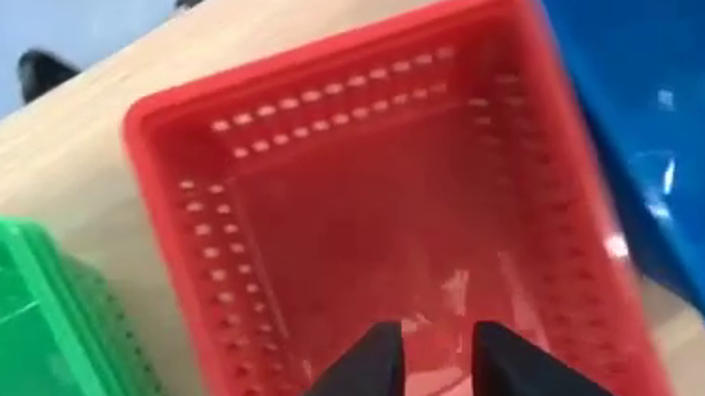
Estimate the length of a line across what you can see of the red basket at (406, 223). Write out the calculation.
True size ≈ 11.9 cm
Edges: (205, 377), (613, 241)
Apparent size = √((613 − 205)² + (377 − 241)²) = 430 px
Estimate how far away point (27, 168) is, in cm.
22.5
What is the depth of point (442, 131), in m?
0.228
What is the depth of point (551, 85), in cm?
17.3
